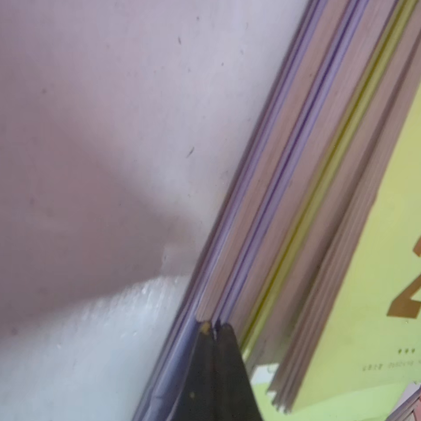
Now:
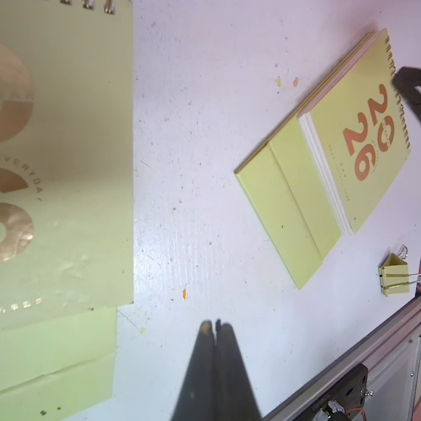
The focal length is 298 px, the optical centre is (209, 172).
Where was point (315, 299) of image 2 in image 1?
hidden
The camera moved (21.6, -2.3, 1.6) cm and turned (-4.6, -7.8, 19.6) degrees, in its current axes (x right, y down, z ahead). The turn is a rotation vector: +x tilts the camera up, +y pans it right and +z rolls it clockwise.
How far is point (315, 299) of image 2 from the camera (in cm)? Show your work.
Same point in image 1: hidden, so can't triangulate
Depth ≈ 32.8 cm
